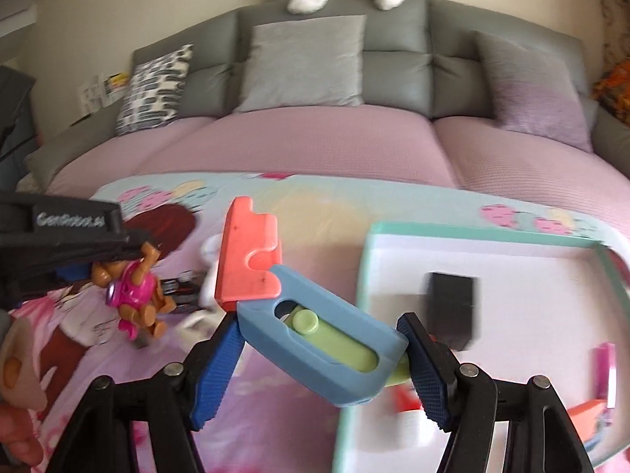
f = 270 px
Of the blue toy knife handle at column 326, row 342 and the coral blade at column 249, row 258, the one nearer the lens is the blue toy knife handle.
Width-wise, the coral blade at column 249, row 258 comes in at one inch.
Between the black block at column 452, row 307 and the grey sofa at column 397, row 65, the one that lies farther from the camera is the grey sofa.
